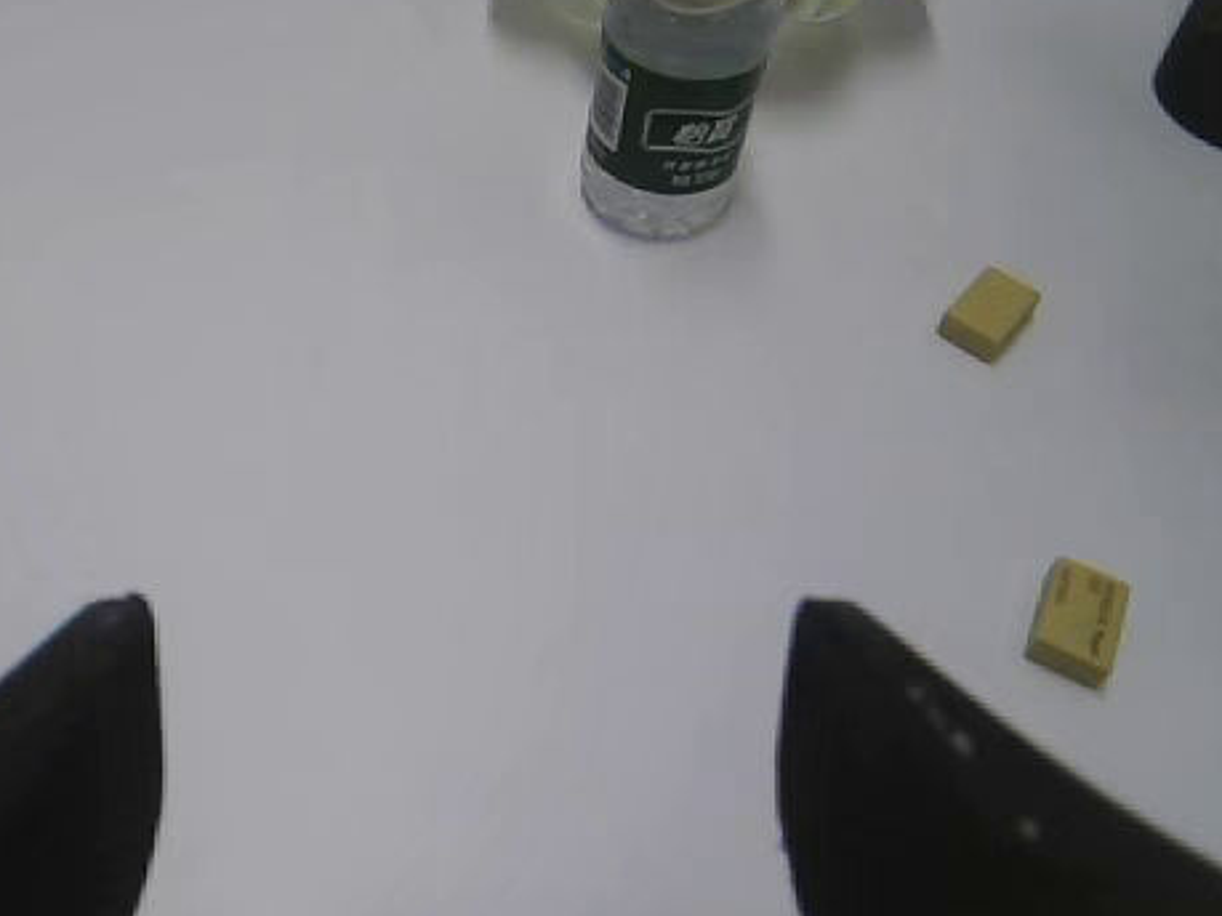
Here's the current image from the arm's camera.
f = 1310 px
Input: Distance from camera: which is greater, the small yellow eraser at 1084,603 or the pen holder?
Output: The pen holder
Input: Measure longest side of the small yellow eraser at 1084,603.
Output: 3.3 cm
